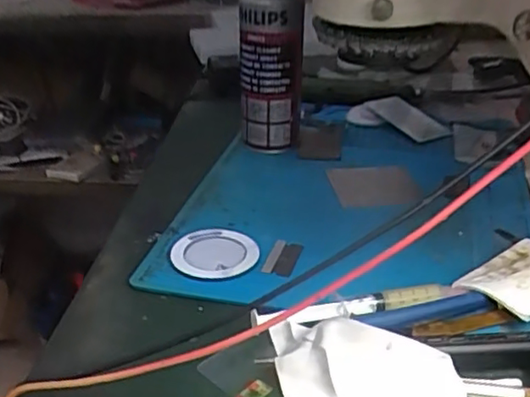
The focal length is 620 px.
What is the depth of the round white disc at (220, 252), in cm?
40.7
